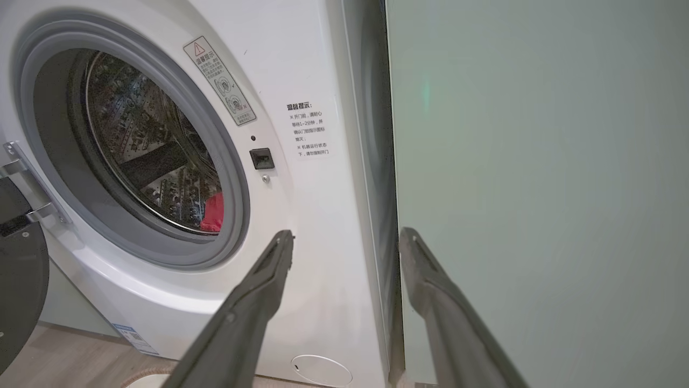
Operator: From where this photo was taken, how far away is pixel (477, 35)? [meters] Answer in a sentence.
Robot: In camera coordinates, pixel (477, 35) has a depth of 0.179 metres.
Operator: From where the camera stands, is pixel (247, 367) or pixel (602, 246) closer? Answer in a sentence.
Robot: Between pixel (602, 246) and pixel (247, 367), the nearer to the camera turns out to be pixel (247, 367).
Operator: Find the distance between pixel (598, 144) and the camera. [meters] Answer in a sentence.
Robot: The estimated depth of pixel (598, 144) from the camera is 0.199 metres.
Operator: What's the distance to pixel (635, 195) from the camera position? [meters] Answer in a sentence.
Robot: The estimated depth of pixel (635, 195) from the camera is 0.213 metres.
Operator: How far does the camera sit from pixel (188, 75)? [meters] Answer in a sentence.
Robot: The depth of pixel (188, 75) is 0.242 metres.
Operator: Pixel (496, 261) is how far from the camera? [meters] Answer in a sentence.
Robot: From the lens, pixel (496, 261) is about 0.272 metres away.
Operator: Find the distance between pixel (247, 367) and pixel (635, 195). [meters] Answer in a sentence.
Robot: Pixel (635, 195) lies at a distance from pixel (247, 367) of about 0.316 metres.
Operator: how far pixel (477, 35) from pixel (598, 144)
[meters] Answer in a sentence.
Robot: Pixel (477, 35) and pixel (598, 144) are 0.131 metres apart.
